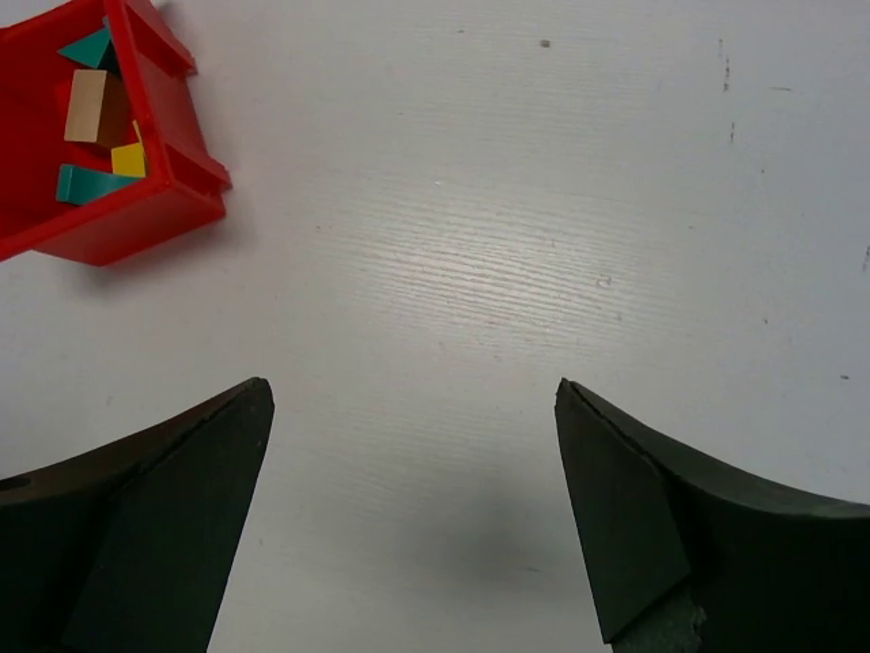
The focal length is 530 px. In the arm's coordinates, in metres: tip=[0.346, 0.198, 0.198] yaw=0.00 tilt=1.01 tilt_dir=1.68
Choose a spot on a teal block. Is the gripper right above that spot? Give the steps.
Teal block: at (79, 184)
Spot straight below the gripper: (473, 396)
Offset right in the picture ≈ -0.250 m
Offset up in the picture ≈ 0.132 m
Picture right, in the arm's axes = (cos(yaw), sin(yaw)) = (cos(0.00), sin(0.00)) = (1.000, 0.000)
Picture up, in the arm's axes = (-sin(yaw), cos(yaw)) = (0.000, 1.000)
Move = offset right × picture right + offset up × picture up = -0.250 × (1.000, 0.000) + 0.132 × (0.000, 1.000) = (-0.250, 0.132) m
Goal = tip + move = (0.346, 0.198) + (-0.250, 0.132) = (0.096, 0.330) m
Length of the move = √((-0.250)² + 0.132²) = 0.283 m
Lined up (within 0.02 m)? 0.283 ≥ 0.02, so no
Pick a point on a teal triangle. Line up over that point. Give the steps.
Teal triangle: at (89, 51)
Spot straight below the gripper: (473, 396)
Offset right in the picture ≈ -0.256 m
Offset up in the picture ≈ 0.227 m
Picture right, in the arm's axes = (cos(yaw), sin(yaw)) = (cos(0.00), sin(0.00)) = (1.000, 0.000)
Picture up, in the arm's axes = (-sin(yaw), cos(yaw)) = (0.000, 1.000)
Move = offset right × picture right + offset up × picture up = -0.256 × (1.000, 0.000) + 0.227 × (0.000, 1.000) = (-0.256, 0.227) m
Goal = tip + move = (0.346, 0.198) + (-0.256, 0.227) = (0.090, 0.425) m
Length of the move = √((-0.256)² + 0.227²) = 0.342 m
Lined up before the move (within 0.02 m)? 0.342 ≥ 0.02, so no
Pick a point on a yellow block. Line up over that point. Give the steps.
Yellow block: at (128, 157)
Spot straight below the gripper: (473, 396)
Offset right in the picture ≈ -0.233 m
Offset up in the picture ≈ 0.158 m
Picture right, in the arm's axes = (cos(yaw), sin(yaw)) = (cos(0.00), sin(0.00)) = (1.000, 0.000)
Picture up, in the arm's axes = (-sin(yaw), cos(yaw)) = (0.000, 1.000)
Move = offset right × picture right + offset up × picture up = -0.233 × (1.000, 0.000) + 0.158 × (0.000, 1.000) = (-0.233, 0.158) m
Goal = tip + move = (0.346, 0.198) + (-0.233, 0.158) = (0.113, 0.356) m
Length of the move = √((-0.233)² + 0.158²) = 0.282 m
Lined up before the move (within 0.02 m)? 0.282 ≥ 0.02, so no
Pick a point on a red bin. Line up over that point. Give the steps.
Red bin: at (177, 200)
Spot straight below the gripper: (473, 396)
Offset right in the picture ≈ -0.169 m
Offset up in the picture ≈ 0.112 m
Picture right, in the arm's axes = (cos(yaw), sin(yaw)) = (cos(0.00), sin(0.00)) = (1.000, 0.000)
Picture up, in the arm's axes = (-sin(yaw), cos(yaw)) = (0.000, 1.000)
Move = offset right × picture right + offset up × picture up = -0.169 × (1.000, 0.000) + 0.112 × (0.000, 1.000) = (-0.169, 0.112) m
Goal = tip + move = (0.346, 0.198) + (-0.169, 0.112) = (0.177, 0.310) m
Length of the move = √((-0.169)² + 0.112²) = 0.203 m
Lined up before the move (within 0.02 m)? 0.203 ≥ 0.02, so no
